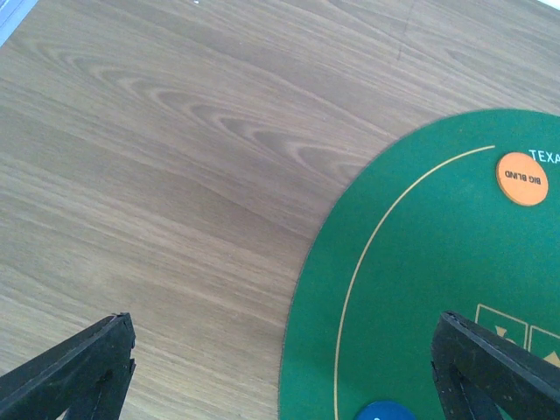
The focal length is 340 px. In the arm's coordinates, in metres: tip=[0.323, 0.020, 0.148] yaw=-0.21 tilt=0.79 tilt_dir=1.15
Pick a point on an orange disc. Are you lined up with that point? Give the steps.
Orange disc: at (521, 178)
Going straight down, the gripper lands at: (239, 333)
Offset right in the picture ≈ 0.241 m
Offset up in the picture ≈ 0.122 m
Picture right, in the arm's axes = (cos(yaw), sin(yaw)) = (cos(-0.21), sin(-0.21)) = (0.978, -0.208)
Picture up, in the arm's axes = (-sin(yaw), cos(yaw)) = (0.208, 0.978)
Move = offset right × picture right + offset up × picture up = 0.241 × (0.978, -0.208) + 0.122 × (0.208, 0.978) = (0.261, 0.069) m
Goal = tip + move = (0.323, 0.020) + (0.261, 0.069) = (0.584, 0.089) m
Distance to move = √(0.261² + 0.069²) = 0.270 m
Lined up (within 0.02 m)? 0.270 ≥ 0.02, so no
